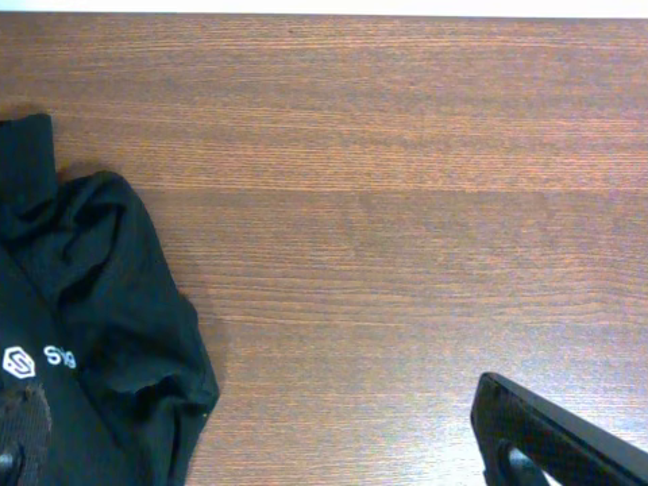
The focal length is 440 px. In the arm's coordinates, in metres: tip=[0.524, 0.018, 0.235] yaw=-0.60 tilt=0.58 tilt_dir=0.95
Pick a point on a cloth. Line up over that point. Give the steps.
Cloth: pixel (64, 312)
Where the gripper would land: (259, 327)
Offset right in the image ~ -0.131 m
Offset up in the image ~ 0.011 m
Image right, in the arm's axes = (cos(yaw), sin(yaw)) = (cos(-0.60), sin(-0.60)) = (0.825, -0.565)
Image up, in the arm's axes = (-sin(yaw), cos(yaw)) = (0.565, 0.825)
Move = offset right * image right + offset up * image up = -0.131 * (0.825, -0.565) + 0.011 * (0.565, 0.825) = (-0.102, 0.083) m
Goal = tip + move = (0.524, 0.018) + (-0.102, 0.083) = (0.422, 0.101) m
Length of the move = sqrt((-0.102)**2 + 0.083**2) = 0.132 m
Lined up before the move (within 0.02 m)? 0.132 >= 0.02, so no
